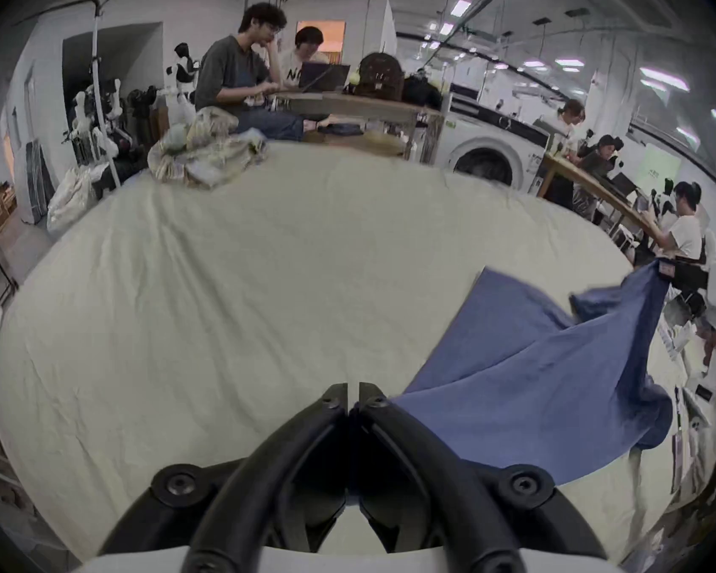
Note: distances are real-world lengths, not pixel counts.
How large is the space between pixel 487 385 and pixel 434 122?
1.296m

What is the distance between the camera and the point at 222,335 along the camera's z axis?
0.781ft

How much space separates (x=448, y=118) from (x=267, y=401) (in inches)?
49.85

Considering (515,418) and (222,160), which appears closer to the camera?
(515,418)

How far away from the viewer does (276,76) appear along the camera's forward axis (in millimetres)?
981

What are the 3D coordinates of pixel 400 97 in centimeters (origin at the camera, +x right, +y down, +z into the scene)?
(22.3, -94.9, 96.1)

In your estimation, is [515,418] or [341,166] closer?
[515,418]

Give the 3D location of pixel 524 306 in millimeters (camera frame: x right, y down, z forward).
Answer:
(260, 33, 322)

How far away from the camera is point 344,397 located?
97mm

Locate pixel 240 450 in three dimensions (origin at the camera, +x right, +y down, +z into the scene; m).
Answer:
(-0.102, 0.147, 0.166)

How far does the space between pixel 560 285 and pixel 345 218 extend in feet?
1.496

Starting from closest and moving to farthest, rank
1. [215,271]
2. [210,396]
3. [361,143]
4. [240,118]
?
[210,396] → [215,271] → [240,118] → [361,143]

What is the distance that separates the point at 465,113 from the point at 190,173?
1153 millimetres

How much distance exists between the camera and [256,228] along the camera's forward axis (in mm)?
369

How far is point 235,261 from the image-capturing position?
12.37 inches

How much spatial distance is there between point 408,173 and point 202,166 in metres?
0.561

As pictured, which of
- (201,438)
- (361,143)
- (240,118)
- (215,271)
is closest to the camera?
(201,438)

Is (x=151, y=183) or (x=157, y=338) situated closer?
(x=157, y=338)

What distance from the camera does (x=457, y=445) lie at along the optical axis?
18.1 cm

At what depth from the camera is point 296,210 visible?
420 mm

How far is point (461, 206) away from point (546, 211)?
446mm

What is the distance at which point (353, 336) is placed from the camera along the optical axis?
26.4cm

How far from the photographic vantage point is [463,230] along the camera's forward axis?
0.456 meters
